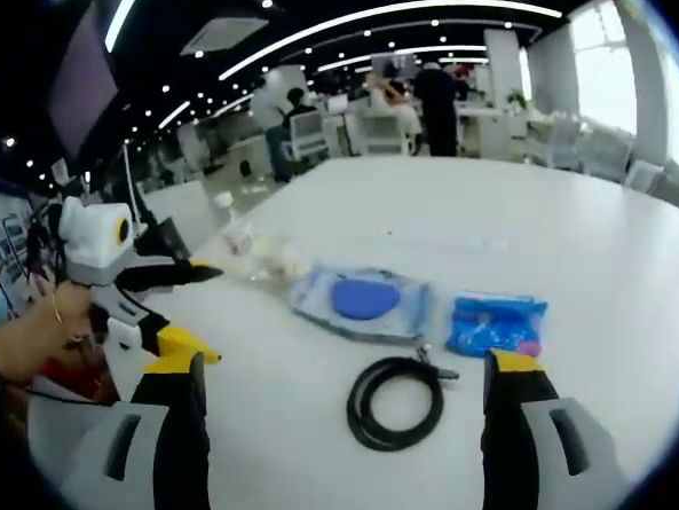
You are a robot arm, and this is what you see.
What's the straight distance from the packet at column 496, row 323 over to point column 294, row 128?
=> 2.838 metres
which one is more distant the pouch at column 363, row 300 or the packet at column 496, row 323
=> the pouch
how far between the pouch at column 363, row 300 and point column 287, row 423
=> 0.199 metres
